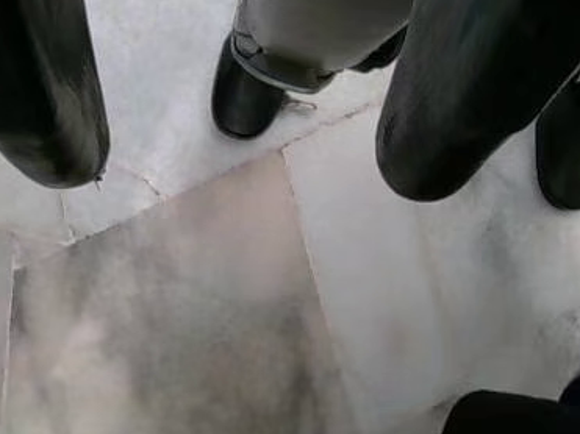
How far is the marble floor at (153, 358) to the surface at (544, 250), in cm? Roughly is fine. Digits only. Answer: 41
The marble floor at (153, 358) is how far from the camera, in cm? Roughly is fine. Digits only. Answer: 60
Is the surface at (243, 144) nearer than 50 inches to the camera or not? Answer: Yes
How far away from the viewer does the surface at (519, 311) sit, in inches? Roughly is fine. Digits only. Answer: 26
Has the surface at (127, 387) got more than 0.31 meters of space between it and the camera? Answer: Yes
